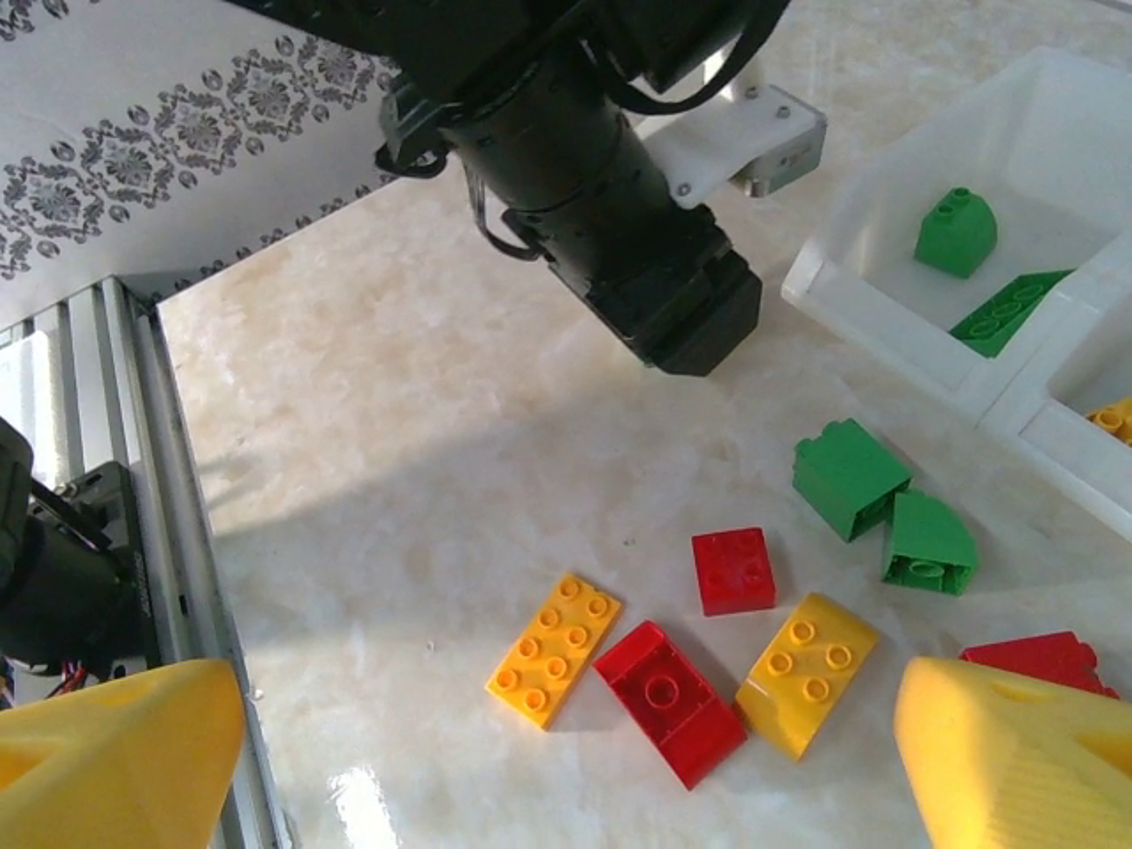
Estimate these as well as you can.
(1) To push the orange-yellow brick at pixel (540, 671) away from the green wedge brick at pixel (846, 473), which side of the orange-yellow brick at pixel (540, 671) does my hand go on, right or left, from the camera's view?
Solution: right
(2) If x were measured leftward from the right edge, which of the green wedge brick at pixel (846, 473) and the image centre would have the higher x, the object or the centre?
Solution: the centre
